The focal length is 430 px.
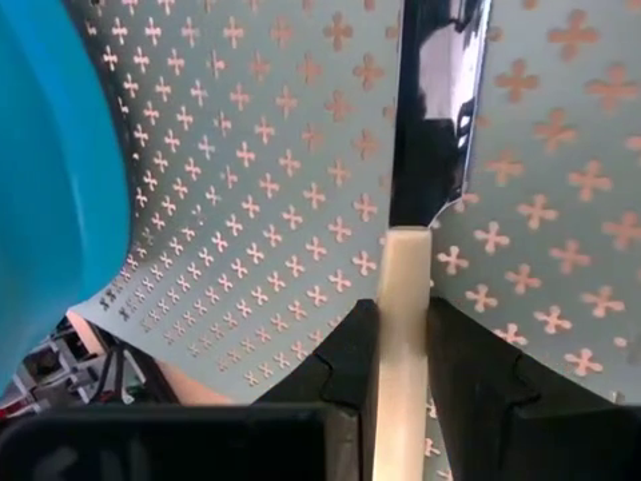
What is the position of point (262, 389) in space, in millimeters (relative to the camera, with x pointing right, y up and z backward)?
(-21, -56, -164)

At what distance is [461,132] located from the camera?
0.082 meters

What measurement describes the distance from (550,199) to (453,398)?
42 millimetres

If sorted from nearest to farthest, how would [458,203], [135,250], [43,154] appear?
[458,203], [43,154], [135,250]

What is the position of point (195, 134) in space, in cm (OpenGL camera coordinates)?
(-3.6, 3.1, -13.0)

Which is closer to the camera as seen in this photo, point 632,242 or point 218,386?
point 632,242

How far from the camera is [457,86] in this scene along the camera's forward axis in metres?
0.079

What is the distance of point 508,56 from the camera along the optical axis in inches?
2.86

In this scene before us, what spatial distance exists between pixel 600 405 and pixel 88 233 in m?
0.139

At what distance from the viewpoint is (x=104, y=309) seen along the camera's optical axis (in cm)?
21.8

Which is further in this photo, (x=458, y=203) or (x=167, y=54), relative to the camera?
(x=167, y=54)

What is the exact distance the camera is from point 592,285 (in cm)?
7.9

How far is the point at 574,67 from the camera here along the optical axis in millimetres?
68

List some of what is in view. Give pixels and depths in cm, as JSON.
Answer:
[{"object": "knife", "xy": [398, 336], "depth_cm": 10.1}]

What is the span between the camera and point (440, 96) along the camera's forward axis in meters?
0.082

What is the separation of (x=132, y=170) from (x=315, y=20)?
92mm

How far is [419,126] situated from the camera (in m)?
0.087

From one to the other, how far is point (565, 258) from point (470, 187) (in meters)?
0.023
